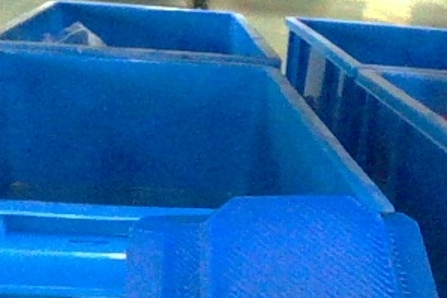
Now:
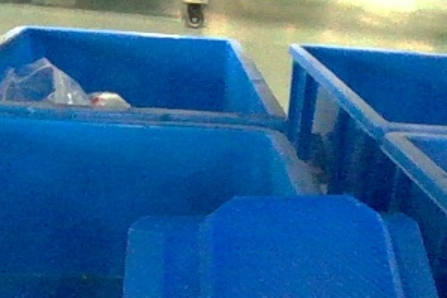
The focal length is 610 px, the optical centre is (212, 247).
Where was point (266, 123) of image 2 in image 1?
[264, 61]
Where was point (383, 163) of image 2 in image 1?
[358, 92]
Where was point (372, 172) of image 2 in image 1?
[350, 106]
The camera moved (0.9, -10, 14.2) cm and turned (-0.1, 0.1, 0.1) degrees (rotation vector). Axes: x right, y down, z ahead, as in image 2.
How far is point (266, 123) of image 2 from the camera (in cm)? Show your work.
Match in image 1: (264, 61)
Lens distortion: small
Corrected for the turn = (264, 61) rotated by (0.1, -0.1, -0.1) degrees = (263, 60)
Shift in y = 60 - 123 = -63 px
Pixels from centre = 60 - 247 = -187 px
Depth = (focal length * move down - pixels from centre * move ahead) / shift = (610 * (-10) - (-187) * 14.2) / (-63) = (-6100 - (-2655.4)) / (-63) = -3444.6 / (-63) = 54.7 cm
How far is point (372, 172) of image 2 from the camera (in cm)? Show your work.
Match in image 1: (350, 106)
Lens distortion: small
Corrected for the turn = (350, 106) rotated by (0.1, -0.1, -0.1) degrees = (349, 105)
Shift in y = 105 - 172 = -67 px
Pixels from centre = 105 - 247 = -142 px
Depth = (focal length * move down - pixels from centre * move ahead) / shift = (610 * (-10) - (-142) * 14.2) / (-67) = (-6100 - (-2016.4)) / (-67) = -4083.6 / (-67) = 60.9 cm
